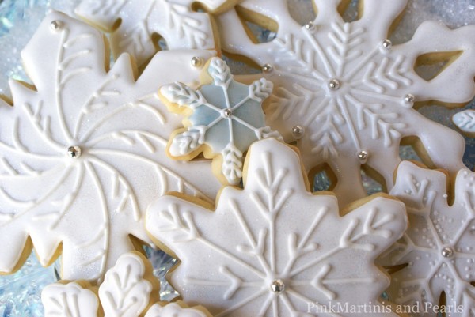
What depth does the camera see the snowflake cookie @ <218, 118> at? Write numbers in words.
Thirty-two centimetres.
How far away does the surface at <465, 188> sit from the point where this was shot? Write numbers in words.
Thirty-two centimetres.
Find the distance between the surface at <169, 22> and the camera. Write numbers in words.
Thirty-five centimetres.
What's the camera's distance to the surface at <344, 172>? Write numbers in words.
Thirty-four centimetres.
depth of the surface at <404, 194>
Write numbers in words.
Thirty-two centimetres.
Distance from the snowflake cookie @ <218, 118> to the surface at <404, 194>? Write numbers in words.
Eight centimetres.
